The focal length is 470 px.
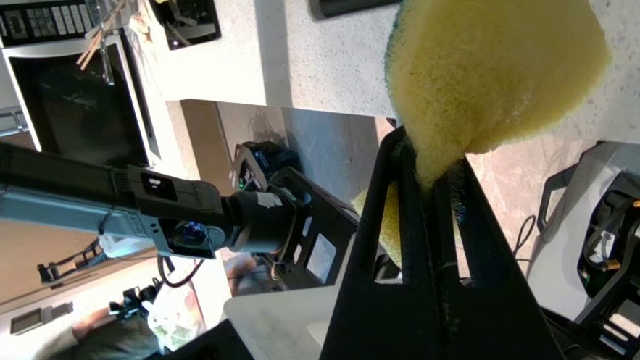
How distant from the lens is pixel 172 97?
1121 millimetres

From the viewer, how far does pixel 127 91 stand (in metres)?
1.387

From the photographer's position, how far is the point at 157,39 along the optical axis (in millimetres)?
1081

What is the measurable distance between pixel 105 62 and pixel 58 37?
0.124 metres

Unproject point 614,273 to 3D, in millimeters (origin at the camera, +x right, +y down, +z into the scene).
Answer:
(637, 204, 944)

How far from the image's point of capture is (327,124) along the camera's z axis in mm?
2362

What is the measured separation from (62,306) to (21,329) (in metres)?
0.250

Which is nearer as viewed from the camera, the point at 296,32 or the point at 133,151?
the point at 296,32

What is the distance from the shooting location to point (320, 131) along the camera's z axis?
2435mm

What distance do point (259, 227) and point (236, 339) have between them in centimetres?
33.5

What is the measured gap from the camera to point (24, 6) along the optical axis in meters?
1.229

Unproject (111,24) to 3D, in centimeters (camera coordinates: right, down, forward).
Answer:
(-51.2, -38.6, 120.8)

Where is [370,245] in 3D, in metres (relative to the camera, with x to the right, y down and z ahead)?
(0.011, 0.014, 0.101)

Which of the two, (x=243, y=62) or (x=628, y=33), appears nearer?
(x=628, y=33)

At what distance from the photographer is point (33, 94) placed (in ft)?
4.224

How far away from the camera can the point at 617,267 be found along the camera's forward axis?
0.934m

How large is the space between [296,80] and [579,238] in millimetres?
779

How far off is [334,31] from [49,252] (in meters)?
3.402

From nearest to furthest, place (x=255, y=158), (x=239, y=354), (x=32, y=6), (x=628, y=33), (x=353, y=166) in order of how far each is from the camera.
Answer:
(x=628, y=33)
(x=239, y=354)
(x=32, y=6)
(x=353, y=166)
(x=255, y=158)

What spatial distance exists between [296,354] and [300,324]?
0.035 meters

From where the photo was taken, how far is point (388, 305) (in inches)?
3.35

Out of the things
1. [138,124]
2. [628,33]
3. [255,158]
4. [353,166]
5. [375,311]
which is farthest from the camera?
[255,158]

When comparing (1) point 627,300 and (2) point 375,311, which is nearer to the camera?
(2) point 375,311
